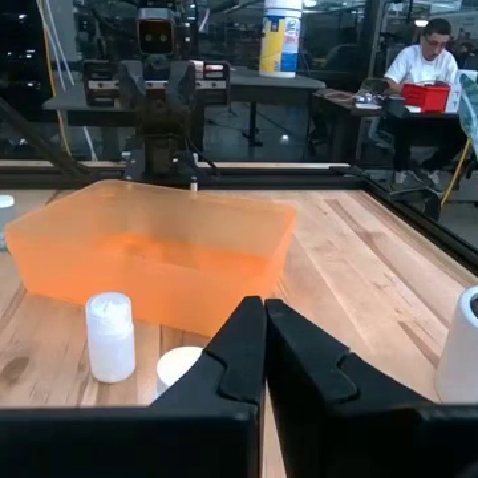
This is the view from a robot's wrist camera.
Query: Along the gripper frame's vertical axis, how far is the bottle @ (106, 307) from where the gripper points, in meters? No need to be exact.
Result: 0.09 m down.
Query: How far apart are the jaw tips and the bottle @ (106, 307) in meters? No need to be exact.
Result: About 0.21 m.
